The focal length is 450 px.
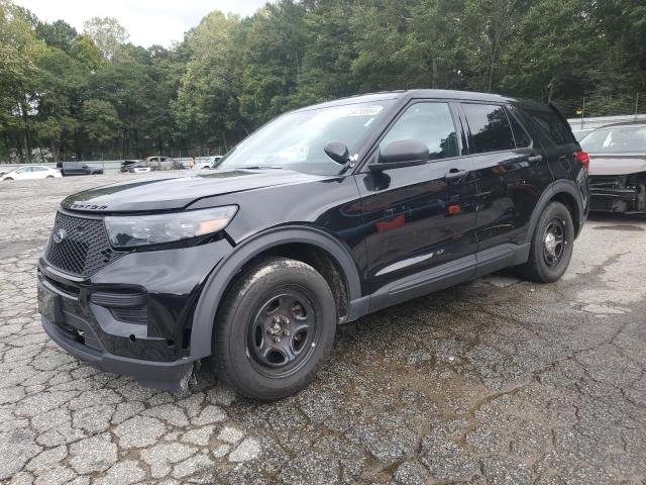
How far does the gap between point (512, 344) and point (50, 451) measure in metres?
2.77

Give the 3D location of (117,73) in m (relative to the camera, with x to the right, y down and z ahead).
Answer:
(-23.65, -19.47, 51.97)

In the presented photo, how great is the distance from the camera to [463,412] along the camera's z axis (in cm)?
234

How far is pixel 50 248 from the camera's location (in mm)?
2619

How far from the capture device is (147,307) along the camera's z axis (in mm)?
2092

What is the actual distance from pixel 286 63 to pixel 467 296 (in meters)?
52.4

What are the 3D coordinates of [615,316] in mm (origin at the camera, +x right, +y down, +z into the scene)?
(2277, 578, 3518)

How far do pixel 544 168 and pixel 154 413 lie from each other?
3.66m

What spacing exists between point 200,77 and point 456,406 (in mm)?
61333

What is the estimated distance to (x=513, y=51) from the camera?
26.9m

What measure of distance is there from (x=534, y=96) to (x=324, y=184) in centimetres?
3181

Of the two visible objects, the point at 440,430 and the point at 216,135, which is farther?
the point at 216,135

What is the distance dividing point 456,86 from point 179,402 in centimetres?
3354

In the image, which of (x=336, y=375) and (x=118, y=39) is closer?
(x=336, y=375)

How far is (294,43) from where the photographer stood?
49750 millimetres

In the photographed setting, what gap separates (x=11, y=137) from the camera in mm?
47969

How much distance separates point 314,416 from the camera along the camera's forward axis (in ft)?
7.70

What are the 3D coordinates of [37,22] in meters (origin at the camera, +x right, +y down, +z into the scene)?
(-37.23, -28.67, 58.94)

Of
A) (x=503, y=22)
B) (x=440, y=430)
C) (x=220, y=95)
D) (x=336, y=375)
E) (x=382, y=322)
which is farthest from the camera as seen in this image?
(x=220, y=95)

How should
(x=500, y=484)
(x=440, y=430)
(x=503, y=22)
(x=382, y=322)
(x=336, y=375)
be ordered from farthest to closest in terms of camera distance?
(x=503, y=22)
(x=382, y=322)
(x=336, y=375)
(x=440, y=430)
(x=500, y=484)

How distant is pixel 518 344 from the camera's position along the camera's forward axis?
10.2 ft

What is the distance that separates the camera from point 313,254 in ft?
8.79
